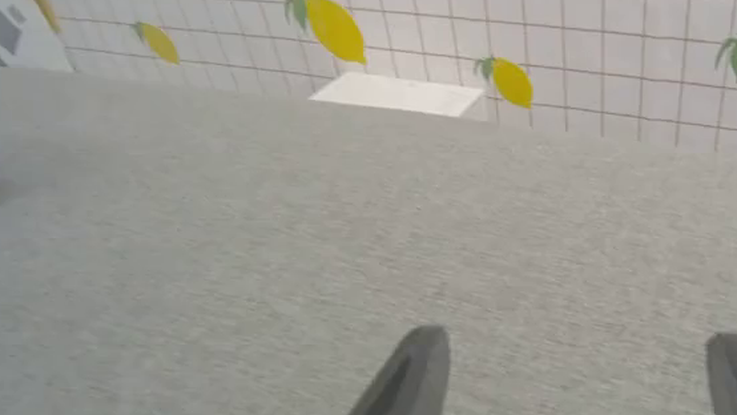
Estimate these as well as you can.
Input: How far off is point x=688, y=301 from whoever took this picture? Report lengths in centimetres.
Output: 18.3 centimetres
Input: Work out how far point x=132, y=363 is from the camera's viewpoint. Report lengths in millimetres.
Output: 210 millimetres
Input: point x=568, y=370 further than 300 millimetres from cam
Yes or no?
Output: No
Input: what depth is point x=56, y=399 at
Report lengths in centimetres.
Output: 20.3 centimetres
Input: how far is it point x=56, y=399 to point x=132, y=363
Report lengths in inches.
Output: 0.8 inches
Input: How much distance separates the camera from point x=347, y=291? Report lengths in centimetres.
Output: 21.9 centimetres
